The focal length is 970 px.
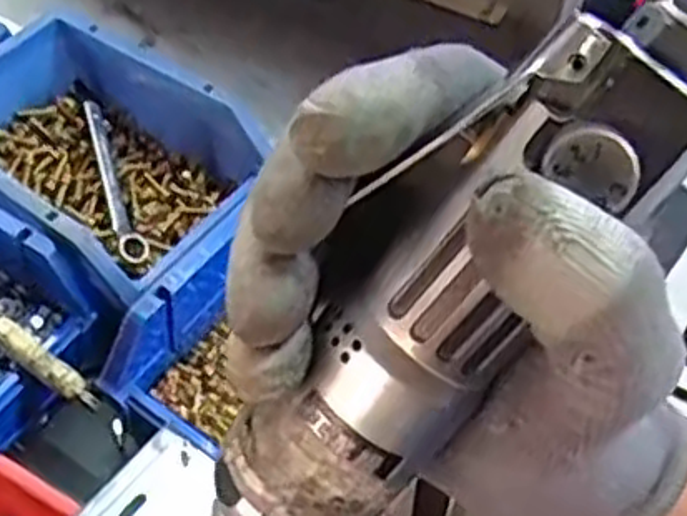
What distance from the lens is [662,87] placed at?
0.186 metres

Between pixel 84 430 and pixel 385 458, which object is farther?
pixel 84 430

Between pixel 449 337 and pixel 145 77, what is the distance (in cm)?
38.2

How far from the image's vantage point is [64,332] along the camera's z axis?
467 mm

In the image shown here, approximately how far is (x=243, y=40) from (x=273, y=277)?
20.24 inches

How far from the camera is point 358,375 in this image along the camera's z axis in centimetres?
21.4

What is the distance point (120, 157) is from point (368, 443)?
381mm

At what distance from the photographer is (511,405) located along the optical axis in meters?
0.215

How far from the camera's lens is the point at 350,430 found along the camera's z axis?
0.216 m

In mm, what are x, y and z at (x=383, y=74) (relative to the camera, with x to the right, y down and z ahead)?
(8, -38, 200)

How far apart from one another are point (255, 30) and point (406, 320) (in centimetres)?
51.8

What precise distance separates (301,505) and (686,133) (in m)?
0.116

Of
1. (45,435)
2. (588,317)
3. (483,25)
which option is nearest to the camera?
(588,317)

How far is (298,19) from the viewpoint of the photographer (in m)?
0.678

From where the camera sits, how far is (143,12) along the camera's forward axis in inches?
28.17

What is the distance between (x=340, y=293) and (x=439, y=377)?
50mm

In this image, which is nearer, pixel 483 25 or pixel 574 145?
pixel 574 145

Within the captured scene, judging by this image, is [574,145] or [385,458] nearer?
[574,145]

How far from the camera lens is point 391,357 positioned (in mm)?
211

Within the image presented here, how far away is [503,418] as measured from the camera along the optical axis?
21.6 centimetres

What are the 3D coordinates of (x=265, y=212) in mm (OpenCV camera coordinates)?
(-16, -10, 201)

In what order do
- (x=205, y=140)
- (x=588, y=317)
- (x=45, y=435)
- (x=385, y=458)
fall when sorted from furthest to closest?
(x=205, y=140)
(x=45, y=435)
(x=385, y=458)
(x=588, y=317)

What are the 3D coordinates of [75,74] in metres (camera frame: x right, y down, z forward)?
(-0.160, -0.110, 0.573)
